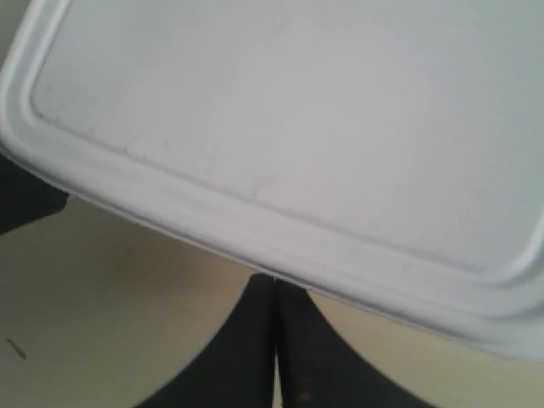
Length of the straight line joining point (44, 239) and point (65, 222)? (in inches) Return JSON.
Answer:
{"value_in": 0.5}
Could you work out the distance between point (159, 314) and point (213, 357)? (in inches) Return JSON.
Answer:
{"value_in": 4.5}
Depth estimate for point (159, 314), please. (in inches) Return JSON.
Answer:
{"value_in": 7.1}
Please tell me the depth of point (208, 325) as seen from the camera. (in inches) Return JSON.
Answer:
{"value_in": 6.9}
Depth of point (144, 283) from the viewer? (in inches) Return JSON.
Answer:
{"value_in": 7.3}
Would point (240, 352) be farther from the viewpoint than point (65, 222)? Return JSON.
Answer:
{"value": false}
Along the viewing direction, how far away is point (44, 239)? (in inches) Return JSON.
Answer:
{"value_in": 8.1}
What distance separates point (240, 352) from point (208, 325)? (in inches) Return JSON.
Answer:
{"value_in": 4.1}
